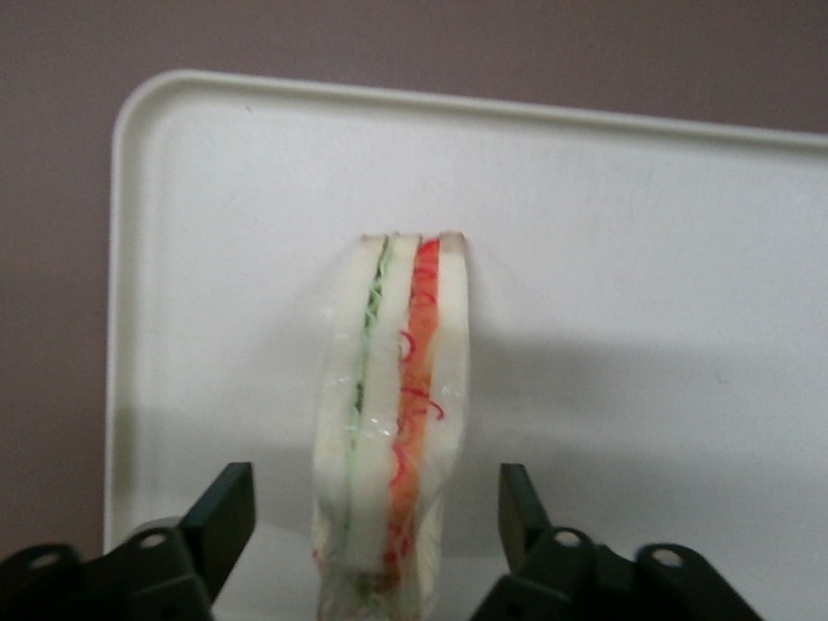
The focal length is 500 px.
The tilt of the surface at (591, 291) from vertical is 89°.
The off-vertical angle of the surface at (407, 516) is 74°.
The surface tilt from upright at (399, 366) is 57°.
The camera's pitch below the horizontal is 83°.
